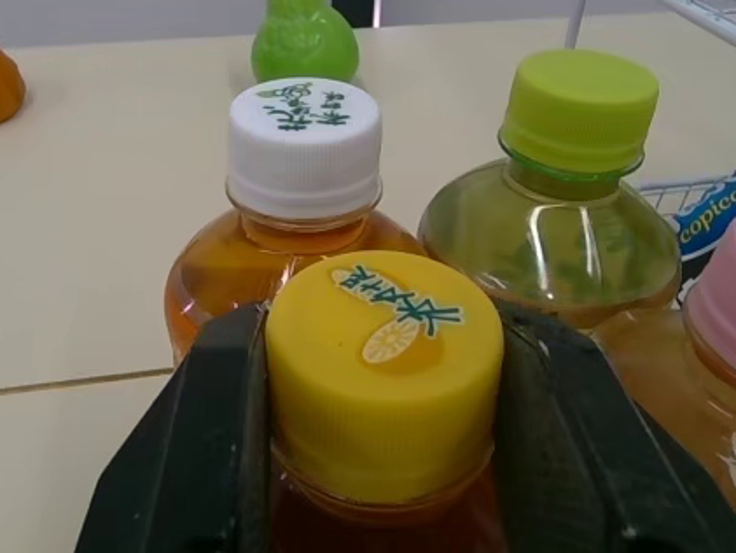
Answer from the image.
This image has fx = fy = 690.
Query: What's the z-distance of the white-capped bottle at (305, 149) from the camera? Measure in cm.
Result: It's about 11.9 cm away.
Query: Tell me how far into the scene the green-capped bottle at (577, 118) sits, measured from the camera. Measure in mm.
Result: It's roughly 140 mm from the lens.
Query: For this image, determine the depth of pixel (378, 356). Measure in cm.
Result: Somewhere near 8.2 cm.
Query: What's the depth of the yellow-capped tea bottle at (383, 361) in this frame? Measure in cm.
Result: Looks like 8.2 cm.
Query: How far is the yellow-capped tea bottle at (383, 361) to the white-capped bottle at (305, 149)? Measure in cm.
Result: Estimated: 5.1 cm.
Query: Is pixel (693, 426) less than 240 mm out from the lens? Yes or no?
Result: Yes
